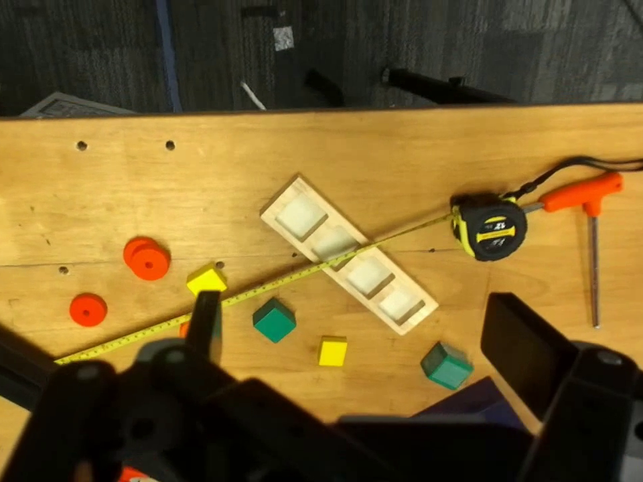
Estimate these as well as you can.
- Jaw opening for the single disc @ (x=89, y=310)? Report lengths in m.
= 0.039
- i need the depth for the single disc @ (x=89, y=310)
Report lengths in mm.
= 509
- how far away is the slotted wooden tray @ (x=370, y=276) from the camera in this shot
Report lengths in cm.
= 51.6
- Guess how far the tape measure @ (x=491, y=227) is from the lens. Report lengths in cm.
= 46.7
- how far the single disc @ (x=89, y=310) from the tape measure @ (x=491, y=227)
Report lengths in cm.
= 40.8
